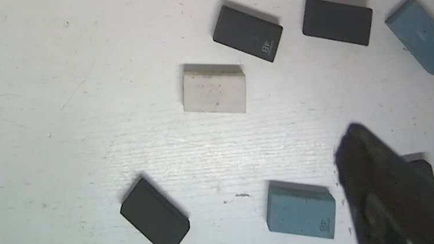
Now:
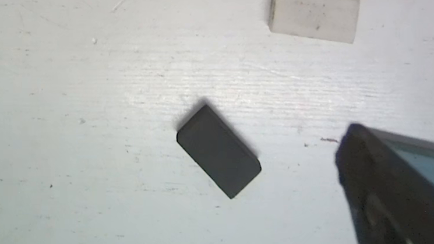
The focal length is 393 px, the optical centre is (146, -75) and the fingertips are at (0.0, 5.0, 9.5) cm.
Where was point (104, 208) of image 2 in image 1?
out of view
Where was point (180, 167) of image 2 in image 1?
[127, 236]
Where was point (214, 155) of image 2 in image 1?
[152, 220]
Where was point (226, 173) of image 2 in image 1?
[162, 235]
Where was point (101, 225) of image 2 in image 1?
out of view
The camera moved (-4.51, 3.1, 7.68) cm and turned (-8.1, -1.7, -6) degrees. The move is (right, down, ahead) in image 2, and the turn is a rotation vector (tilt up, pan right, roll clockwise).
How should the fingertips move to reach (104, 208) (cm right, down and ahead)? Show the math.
Match in image 1: out of view, so can't triangulate
Estimated depth: about 24.0 cm
Right of the camera: about -2.5 cm
Down from the camera: about 16.2 cm
From the fingertips = (right, down, depth) - fingertips = (-2.5, 16.2, 24.0) - (0.0, 5.0, 9.5) = (-2.5, 11.2, 14.5) cm
Between the fingers? no
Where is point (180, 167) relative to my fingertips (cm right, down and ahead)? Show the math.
Match in image 1: (127, 236)
Lens distortion: small
Without the rotation = (127, 236) rotated by (8.1, 1.7, 6) degrees = (113, 151)
Parallax in x = 113 - 180 = -67 px
Pixels from centre = 113 - 146 = -33 px
Depth = (focal length * move right - pixels from centre * move ahead) / parallax = (393 * (-4.51) - (-33) * 7.68) / (-67) = (-1772.43 - (-253.44)) / (-67) = -1518.99 / (-67) = 22.7 cm
Right of the camera: about 2.0 cm
Down from the camera: about 13.1 cm
From the fingertips = (right, down, depth) - fingertips = (2.0, 13.1, 22.7) - (0.0, 5.0, 9.5) = (2.0, 8.1, 13.2) cm
Between the fingers? no
